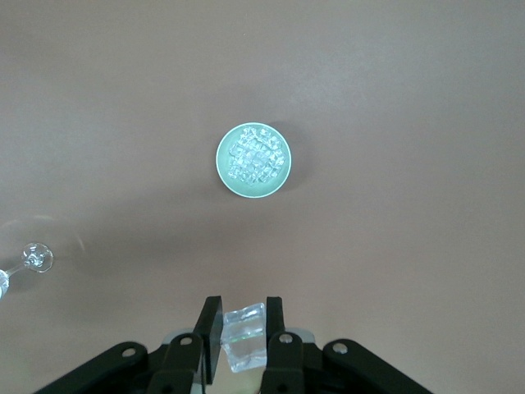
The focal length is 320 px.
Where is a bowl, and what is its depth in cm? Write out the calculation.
Location: (222, 161)
Endpoints: (253, 122), (253, 198)
Size in pixels = 198 - 122 = 76 px
True size ~ 13.5 cm
Depth = focal length * true size / size in pixels = 320 * 13.5 / 76 = 56.8 cm
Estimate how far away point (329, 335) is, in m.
0.694
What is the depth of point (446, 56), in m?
0.552
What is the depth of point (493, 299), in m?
0.652
